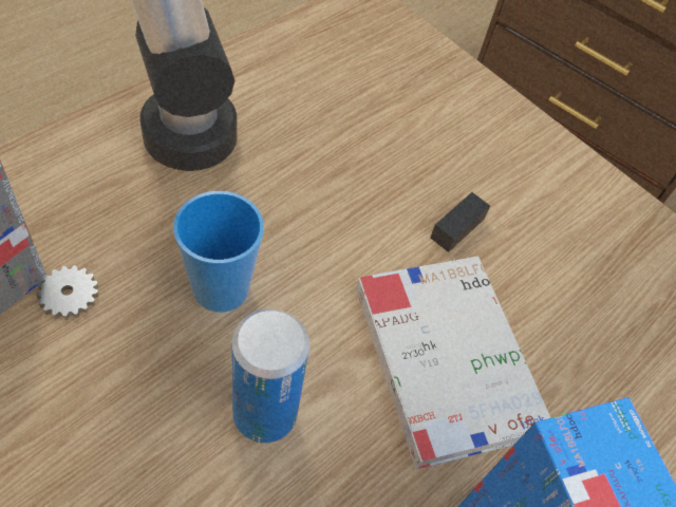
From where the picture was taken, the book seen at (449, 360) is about 63.1 centimetres away.
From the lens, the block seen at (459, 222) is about 71.6 centimetres away.
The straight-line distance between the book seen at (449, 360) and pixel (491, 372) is 3.7 centimetres.
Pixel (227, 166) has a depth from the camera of 75.2 centimetres.
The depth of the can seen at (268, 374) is 48.6 centimetres.
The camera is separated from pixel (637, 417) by 40.8 centimetres.
